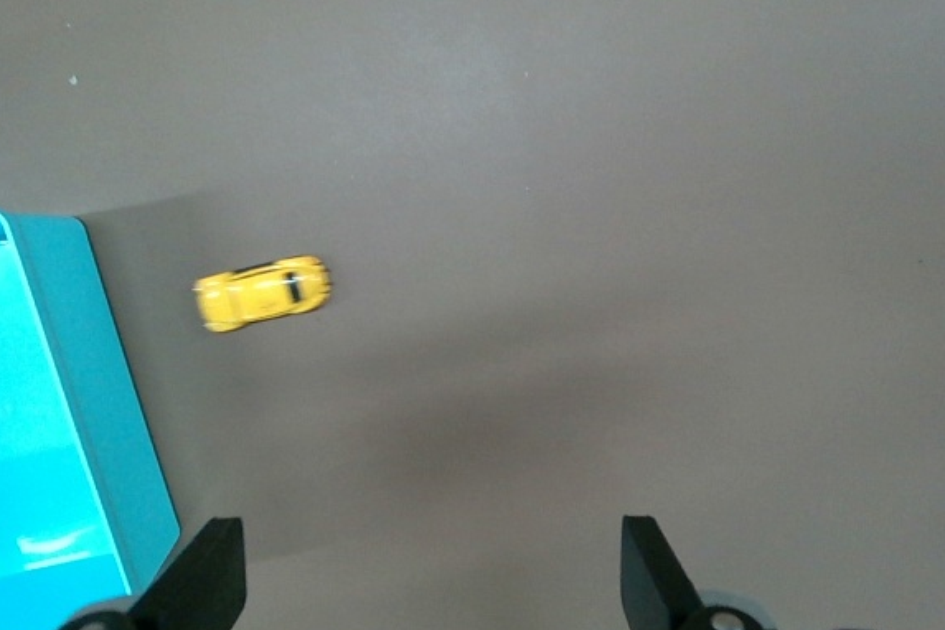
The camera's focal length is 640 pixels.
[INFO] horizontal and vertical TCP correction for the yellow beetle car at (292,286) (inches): left by 5.7 / up by 1.1
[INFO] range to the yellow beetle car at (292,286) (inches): 21.2
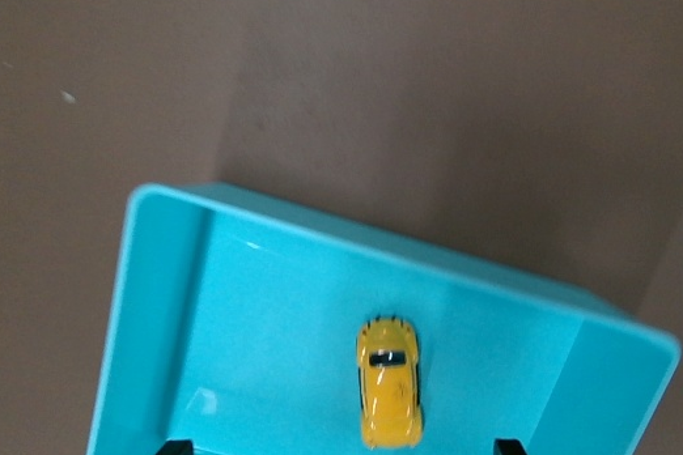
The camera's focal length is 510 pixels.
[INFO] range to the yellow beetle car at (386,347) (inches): 14.0
